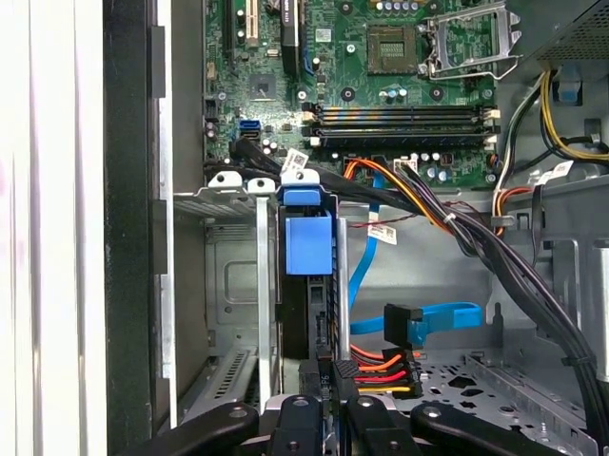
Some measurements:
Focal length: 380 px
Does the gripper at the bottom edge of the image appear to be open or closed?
The gripper appears to be closed or nearly closed.

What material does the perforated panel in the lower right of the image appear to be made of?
Bare, silver-coloured metal.

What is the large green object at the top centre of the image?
It is a computer motherboard.

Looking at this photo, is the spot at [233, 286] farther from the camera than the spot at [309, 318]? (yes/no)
Yes

